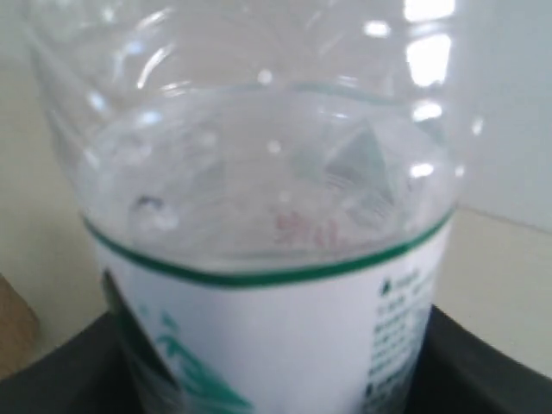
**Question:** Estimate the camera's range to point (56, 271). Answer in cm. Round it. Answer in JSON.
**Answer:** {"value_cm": 44}

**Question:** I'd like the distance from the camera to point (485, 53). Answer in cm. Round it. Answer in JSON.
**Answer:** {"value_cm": 38}

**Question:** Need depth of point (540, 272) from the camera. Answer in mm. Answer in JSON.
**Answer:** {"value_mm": 487}

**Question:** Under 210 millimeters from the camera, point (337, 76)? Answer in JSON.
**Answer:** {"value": false}

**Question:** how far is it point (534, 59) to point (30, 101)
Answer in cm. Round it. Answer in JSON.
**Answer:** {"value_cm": 59}

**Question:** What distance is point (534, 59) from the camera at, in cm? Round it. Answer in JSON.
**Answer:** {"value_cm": 37}

